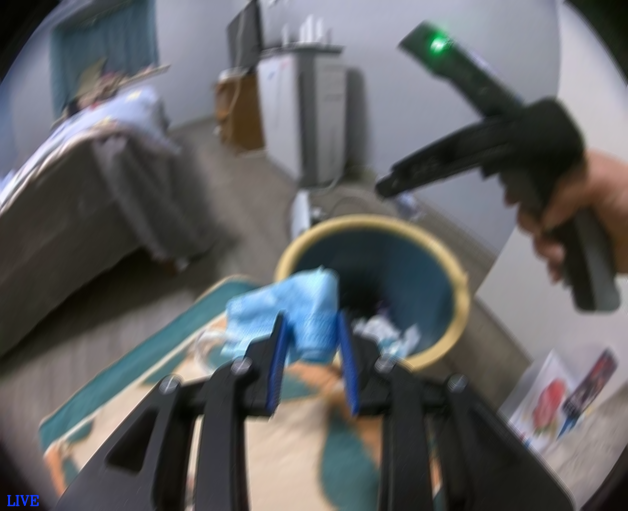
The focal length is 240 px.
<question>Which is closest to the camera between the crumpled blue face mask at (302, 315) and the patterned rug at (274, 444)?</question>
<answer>The crumpled blue face mask is nearer.</answer>
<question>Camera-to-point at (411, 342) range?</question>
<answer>Approximately 14.8 in.</answer>
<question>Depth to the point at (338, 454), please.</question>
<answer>About 6.9 in.</answer>
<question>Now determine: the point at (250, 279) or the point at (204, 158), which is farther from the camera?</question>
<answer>Probably the point at (204, 158).</answer>
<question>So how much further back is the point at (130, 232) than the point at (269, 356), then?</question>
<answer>Close to 16.0 in.</answer>
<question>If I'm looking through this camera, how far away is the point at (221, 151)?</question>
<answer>57.5 in or so.</answer>
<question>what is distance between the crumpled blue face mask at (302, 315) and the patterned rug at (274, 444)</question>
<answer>roughly 6.6 in</answer>
